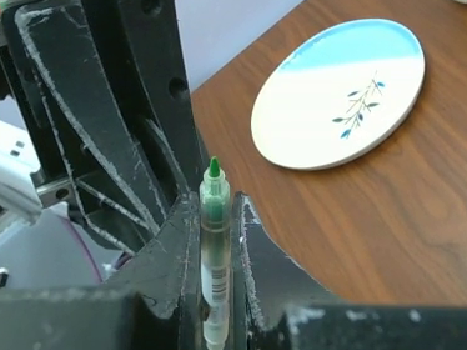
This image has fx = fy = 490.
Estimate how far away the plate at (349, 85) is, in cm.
52.3
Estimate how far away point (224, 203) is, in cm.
12.3
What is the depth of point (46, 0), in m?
0.17
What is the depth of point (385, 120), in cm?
48.1
